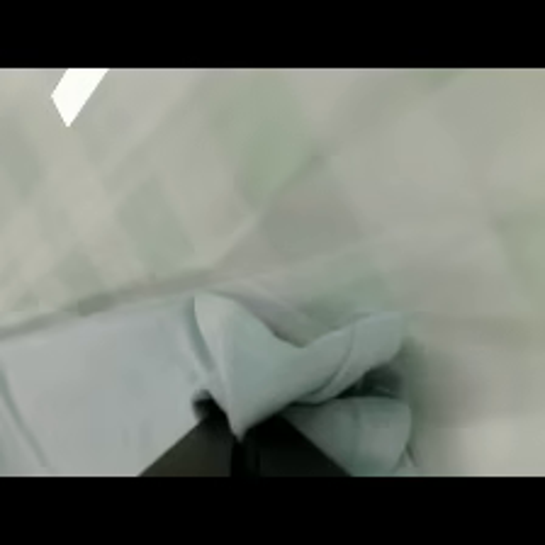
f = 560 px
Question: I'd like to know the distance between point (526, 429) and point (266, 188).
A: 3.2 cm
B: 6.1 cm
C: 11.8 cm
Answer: C

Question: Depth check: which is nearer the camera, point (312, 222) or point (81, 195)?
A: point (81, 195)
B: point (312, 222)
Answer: B

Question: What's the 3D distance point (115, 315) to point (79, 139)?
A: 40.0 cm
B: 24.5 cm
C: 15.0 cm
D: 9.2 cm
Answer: D

